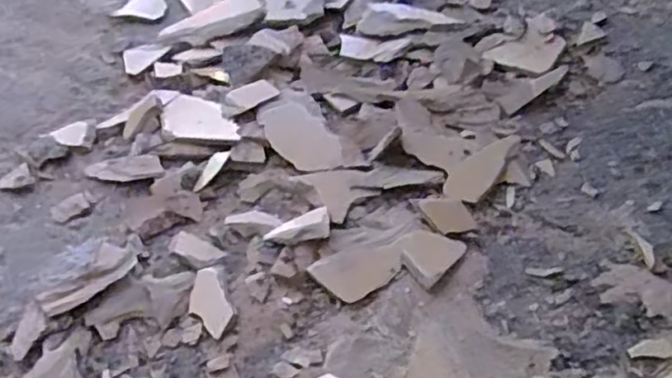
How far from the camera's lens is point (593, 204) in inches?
27.86

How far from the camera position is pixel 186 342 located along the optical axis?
0.648 metres

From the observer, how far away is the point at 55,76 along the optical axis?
3.461ft

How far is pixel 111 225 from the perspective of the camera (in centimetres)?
78.4

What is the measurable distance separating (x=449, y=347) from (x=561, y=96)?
39.4 centimetres

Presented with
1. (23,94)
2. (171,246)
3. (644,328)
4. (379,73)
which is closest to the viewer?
(644,328)

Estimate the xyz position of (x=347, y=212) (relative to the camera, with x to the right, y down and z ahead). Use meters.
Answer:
(0.013, 0.027, 0.742)

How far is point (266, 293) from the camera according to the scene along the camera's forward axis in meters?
0.674

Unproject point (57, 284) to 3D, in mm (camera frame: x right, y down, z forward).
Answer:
(-296, 101, 700)

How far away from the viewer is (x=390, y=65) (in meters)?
0.917

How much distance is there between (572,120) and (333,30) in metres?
0.388

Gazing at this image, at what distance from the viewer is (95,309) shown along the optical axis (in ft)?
2.218

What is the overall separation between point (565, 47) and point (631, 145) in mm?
202

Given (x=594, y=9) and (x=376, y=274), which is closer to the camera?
(x=376, y=274)

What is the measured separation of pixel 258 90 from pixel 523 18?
1.322 ft

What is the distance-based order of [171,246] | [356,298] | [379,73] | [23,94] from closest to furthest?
[356,298]
[171,246]
[379,73]
[23,94]

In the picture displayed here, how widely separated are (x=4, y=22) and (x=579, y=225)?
41.61 inches

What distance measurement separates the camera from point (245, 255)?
0.721 meters

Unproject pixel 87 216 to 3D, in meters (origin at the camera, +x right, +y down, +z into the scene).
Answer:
(-0.303, 0.034, 0.803)

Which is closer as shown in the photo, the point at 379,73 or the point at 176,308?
the point at 176,308

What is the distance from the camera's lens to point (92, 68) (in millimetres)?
1061

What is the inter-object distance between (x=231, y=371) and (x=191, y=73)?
513mm

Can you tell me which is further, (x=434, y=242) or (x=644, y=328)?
(x=434, y=242)
